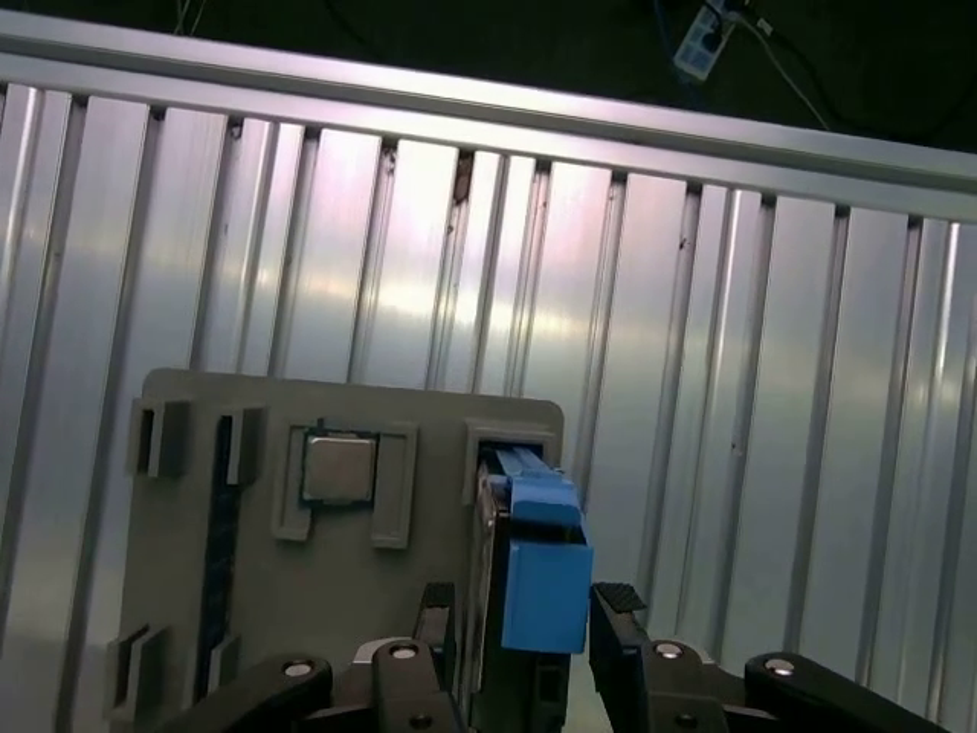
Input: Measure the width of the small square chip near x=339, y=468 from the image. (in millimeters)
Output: 33 mm
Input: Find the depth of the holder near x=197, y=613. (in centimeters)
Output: 26.6 cm
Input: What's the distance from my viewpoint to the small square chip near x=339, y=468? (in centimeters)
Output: 28.6 cm
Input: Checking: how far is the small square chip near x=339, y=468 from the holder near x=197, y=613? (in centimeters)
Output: 8.8 cm
